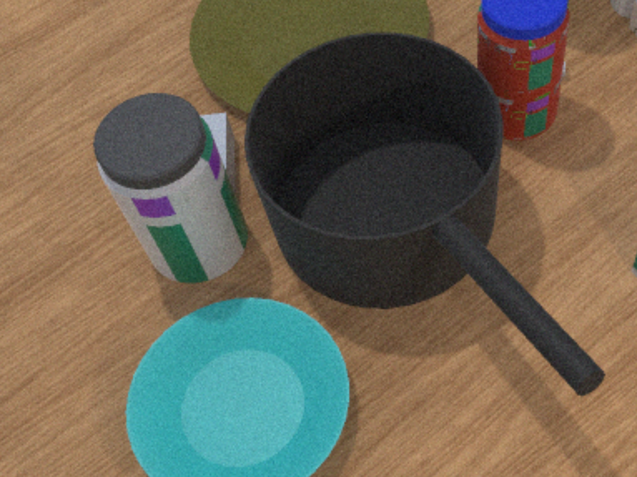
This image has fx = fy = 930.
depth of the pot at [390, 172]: 32.9 in
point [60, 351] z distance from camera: 31.2 in
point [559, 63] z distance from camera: 30.3 in
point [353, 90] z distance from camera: 32.6 in
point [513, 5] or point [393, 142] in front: point [513, 5]
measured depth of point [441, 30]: 36.3 in
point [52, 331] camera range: 31.6 in
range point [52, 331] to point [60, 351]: 0.8 in
